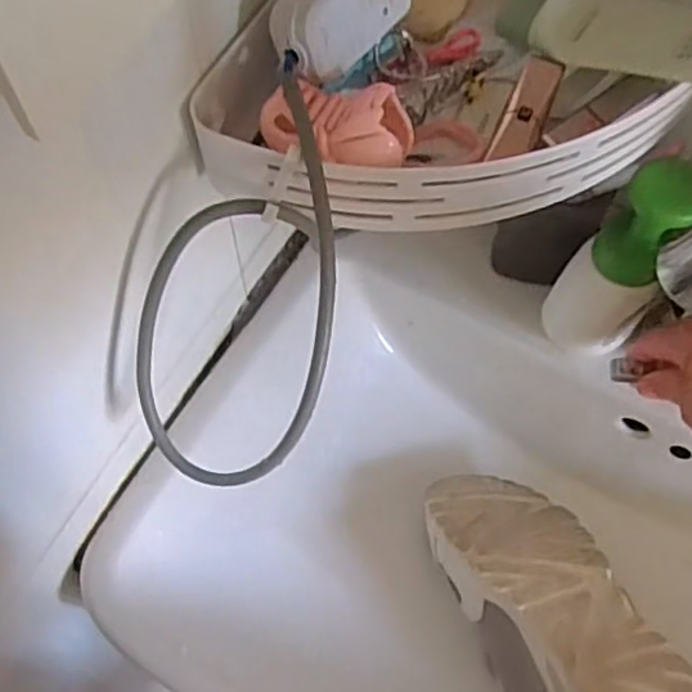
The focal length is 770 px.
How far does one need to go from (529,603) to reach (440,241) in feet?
0.93

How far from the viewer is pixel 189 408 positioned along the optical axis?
568 mm

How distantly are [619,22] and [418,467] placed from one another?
0.36 m

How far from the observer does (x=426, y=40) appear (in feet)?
1.56

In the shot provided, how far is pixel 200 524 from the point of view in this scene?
1.882ft

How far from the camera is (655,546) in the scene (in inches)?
25.37

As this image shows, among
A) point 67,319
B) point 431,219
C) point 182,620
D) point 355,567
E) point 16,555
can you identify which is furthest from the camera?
point 355,567

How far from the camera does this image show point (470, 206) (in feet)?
1.37

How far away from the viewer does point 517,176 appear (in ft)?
1.35

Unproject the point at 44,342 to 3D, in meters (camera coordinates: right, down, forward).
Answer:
(-0.152, -0.001, 0.382)

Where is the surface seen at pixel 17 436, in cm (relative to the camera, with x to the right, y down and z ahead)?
(-18.2, 5.0, 41.5)

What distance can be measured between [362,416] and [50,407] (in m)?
0.29

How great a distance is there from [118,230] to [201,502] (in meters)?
0.26

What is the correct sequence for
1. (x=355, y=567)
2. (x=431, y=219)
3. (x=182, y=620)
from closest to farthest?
(x=431, y=219) < (x=182, y=620) < (x=355, y=567)

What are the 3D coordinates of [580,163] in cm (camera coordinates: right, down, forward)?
(12.1, -9.3, 41.6)

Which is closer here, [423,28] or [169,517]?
[423,28]

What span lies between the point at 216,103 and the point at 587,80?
0.22 meters

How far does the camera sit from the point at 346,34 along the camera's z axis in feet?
1.33

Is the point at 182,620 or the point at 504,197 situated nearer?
the point at 504,197

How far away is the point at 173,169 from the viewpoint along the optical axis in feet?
1.36

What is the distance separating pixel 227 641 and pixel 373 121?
0.39 m

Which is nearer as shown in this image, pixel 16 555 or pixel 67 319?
pixel 67 319

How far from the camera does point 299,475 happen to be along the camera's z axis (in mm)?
625
